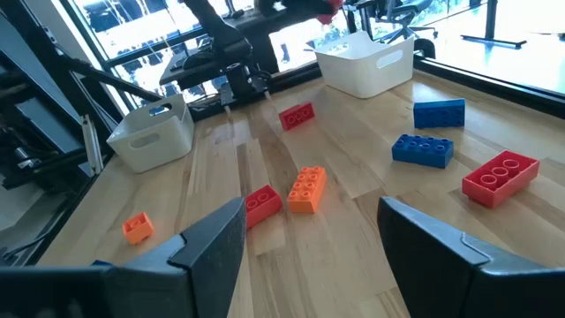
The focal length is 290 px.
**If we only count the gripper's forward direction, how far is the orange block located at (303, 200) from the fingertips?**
0.200 m along the approach axis.

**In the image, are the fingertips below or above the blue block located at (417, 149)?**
The fingertips appear below the blue block located at (417, 149) in the image.

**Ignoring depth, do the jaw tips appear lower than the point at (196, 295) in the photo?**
No.

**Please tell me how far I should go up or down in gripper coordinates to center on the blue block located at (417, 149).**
The TCP, moving up or down in gripper coordinates to center on the blue block located at (417, 149), needs to go 0.055 m down.

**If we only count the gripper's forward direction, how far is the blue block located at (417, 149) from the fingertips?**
0.234 m along the approach axis.

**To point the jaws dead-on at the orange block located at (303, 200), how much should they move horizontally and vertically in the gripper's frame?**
Move the gripper 0.006 m to the right and 0.105 m down.

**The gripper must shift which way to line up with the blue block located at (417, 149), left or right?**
Hmm, right.

